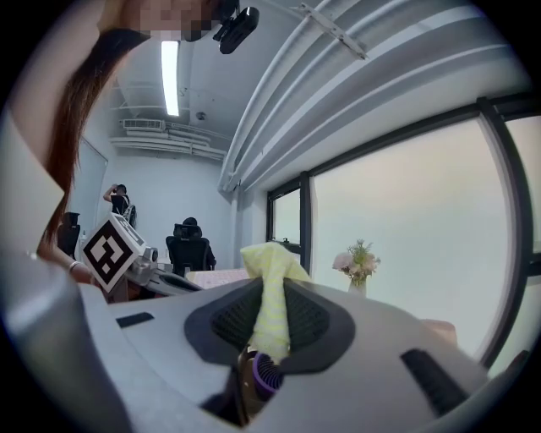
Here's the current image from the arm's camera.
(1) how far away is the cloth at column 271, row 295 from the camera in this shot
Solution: 0.096 m or so.
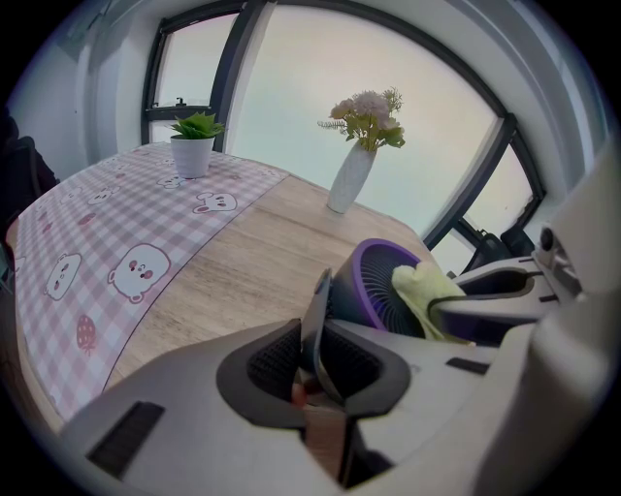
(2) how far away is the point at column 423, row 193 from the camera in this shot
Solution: 0.795 m or so.
